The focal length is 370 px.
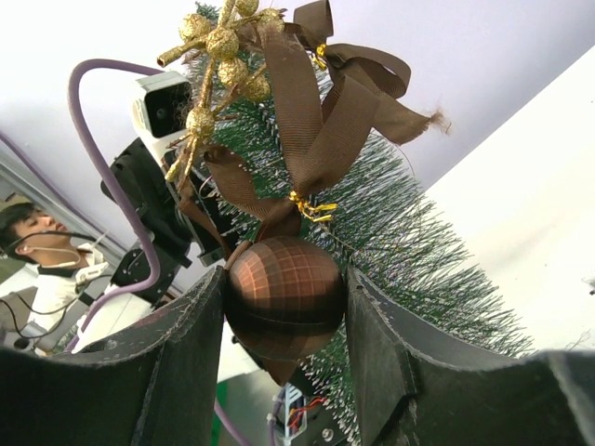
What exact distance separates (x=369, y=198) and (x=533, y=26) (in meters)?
0.615

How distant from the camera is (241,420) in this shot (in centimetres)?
57.1

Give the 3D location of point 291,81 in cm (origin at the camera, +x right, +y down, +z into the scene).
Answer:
(-0.2, -5.7, 14.2)

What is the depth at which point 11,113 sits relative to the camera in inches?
24.74

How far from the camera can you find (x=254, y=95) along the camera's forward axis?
165 mm

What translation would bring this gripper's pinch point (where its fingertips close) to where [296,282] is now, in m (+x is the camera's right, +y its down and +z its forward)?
(0.003, -0.001, -0.024)

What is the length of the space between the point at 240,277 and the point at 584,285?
0.334m

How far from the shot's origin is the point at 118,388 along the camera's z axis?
0.049m

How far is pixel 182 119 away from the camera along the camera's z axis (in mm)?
297

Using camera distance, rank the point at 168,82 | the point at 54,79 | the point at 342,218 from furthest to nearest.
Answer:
the point at 54,79
the point at 168,82
the point at 342,218

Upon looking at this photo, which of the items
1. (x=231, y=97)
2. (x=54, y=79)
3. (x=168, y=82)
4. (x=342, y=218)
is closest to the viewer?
(x=231, y=97)

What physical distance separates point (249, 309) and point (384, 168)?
0.379ft

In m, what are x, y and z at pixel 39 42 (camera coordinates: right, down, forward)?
(-0.416, -0.297, 0.582)

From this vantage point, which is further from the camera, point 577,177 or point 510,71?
point 510,71

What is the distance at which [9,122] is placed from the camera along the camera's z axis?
2.081 ft

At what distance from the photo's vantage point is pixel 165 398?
65 mm

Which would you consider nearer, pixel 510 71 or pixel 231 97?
pixel 231 97

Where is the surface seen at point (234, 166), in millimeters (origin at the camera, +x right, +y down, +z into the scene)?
(-29, -28, 171)

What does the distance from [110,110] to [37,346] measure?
0.458 metres

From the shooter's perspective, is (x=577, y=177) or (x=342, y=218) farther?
(x=577, y=177)

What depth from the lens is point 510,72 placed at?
0.624 m

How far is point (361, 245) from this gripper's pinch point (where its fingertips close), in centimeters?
7.0

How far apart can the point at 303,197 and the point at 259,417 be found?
19.53 inches

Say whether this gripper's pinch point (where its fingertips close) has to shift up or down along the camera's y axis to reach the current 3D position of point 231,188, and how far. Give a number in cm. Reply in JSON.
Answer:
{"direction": "up", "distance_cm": 3.7}

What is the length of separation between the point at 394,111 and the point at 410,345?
0.107 meters

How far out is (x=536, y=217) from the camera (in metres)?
0.409

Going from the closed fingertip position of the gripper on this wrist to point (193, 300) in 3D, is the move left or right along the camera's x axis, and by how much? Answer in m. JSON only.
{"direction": "left", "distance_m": 0.026}
